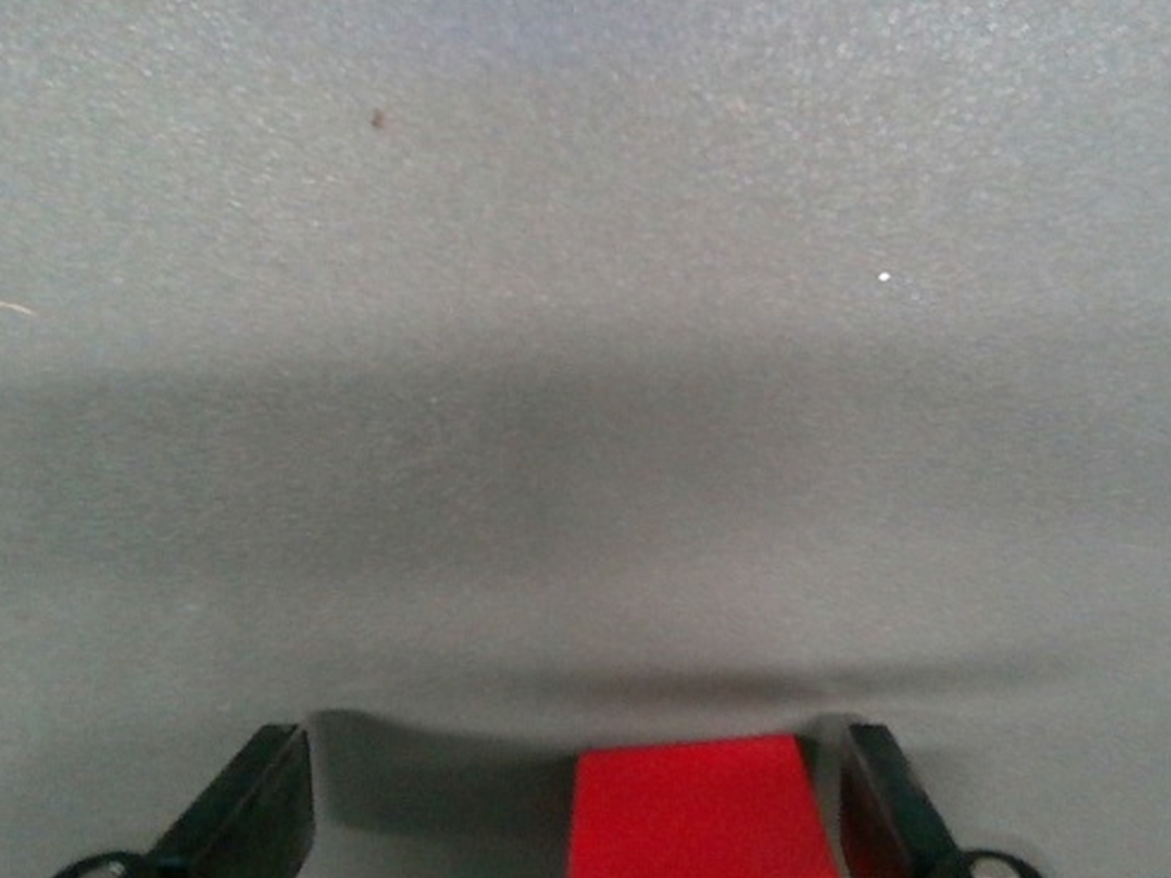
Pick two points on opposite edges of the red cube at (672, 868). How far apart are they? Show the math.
Actual span ~ 3.8 cm
Endpoints: (567, 868), (838, 868)
Span in pixels = 838 - 567 = 271 px
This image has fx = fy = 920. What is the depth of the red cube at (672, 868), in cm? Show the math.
Depth = focal length * actual span / span in pixels = 920 * 3.8 / 271 = 12.9 cm
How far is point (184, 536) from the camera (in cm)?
14.4
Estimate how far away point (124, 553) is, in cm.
14.5
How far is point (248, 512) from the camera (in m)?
0.144
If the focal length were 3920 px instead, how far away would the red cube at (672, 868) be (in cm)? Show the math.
Depth = focal length * actual span / span in pixels = 3920 * 3.8 / 271 = 55.0 cm
